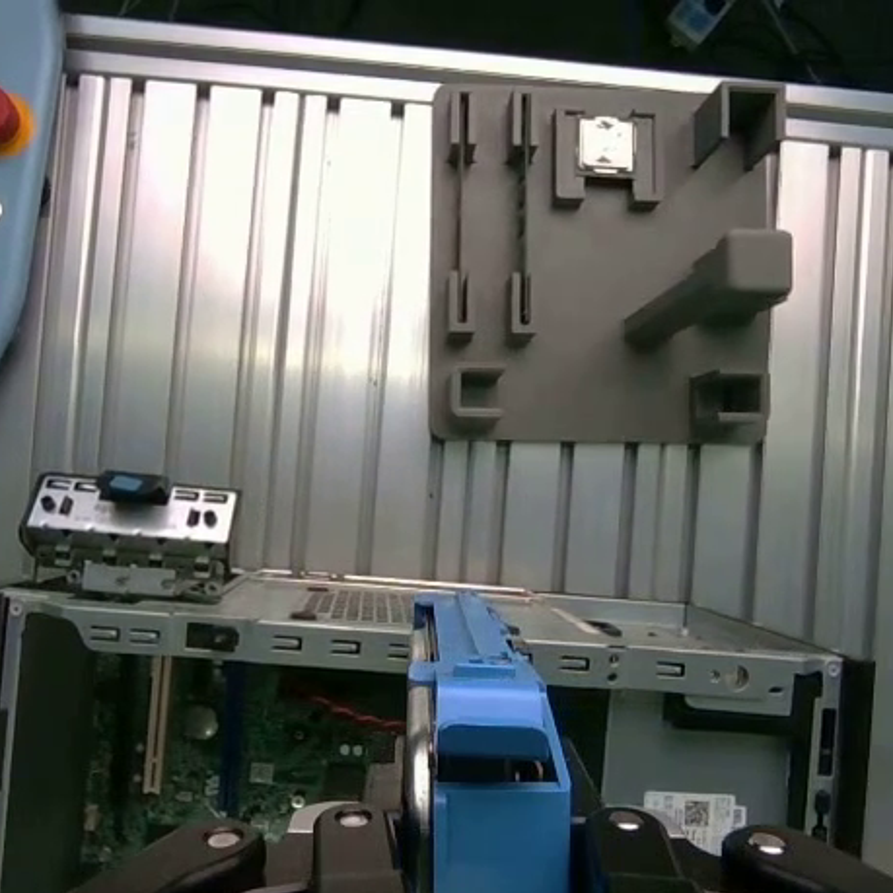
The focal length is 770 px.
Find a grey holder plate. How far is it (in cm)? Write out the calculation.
Location: (604, 290)
Edges: (610, 90), (610, 440)
Apparent size = 440 - 90 = 350 px
True size ≈ 21.1 cm
Depth = focal length × true size / apparent size = 770 × 21.1 / 350 = 46.4 cm
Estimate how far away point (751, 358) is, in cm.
46.5
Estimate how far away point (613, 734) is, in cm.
30.9
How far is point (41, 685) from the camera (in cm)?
32.4
